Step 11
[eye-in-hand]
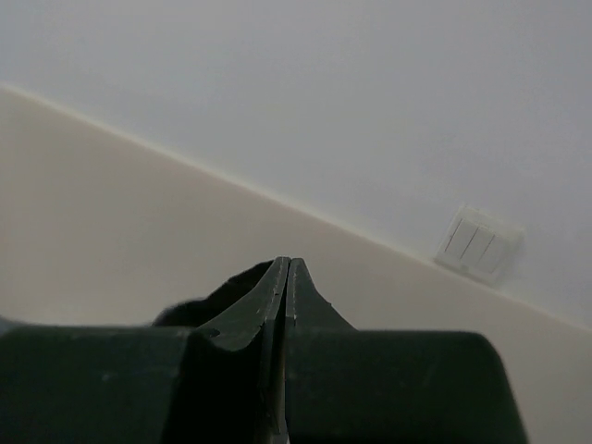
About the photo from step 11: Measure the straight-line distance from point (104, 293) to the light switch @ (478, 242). Around 24.8 inches.
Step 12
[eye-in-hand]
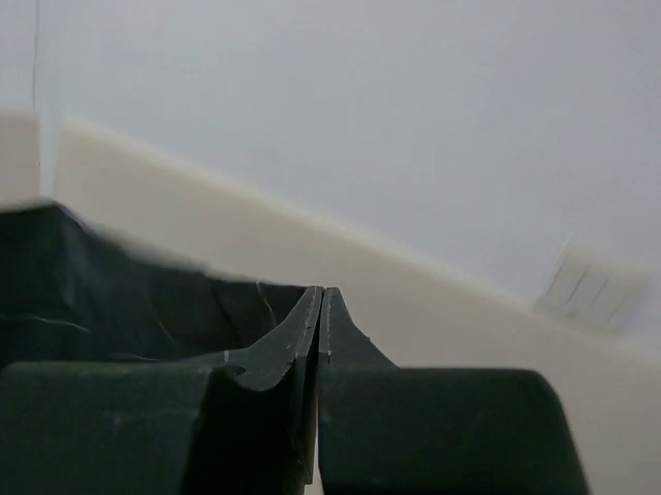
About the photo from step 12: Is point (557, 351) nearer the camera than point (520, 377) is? Nope.
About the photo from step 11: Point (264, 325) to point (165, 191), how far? Around 21.4 inches.
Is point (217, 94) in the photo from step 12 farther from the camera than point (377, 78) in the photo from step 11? Yep.
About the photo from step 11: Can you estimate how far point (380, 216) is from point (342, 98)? Around 6.8 inches.
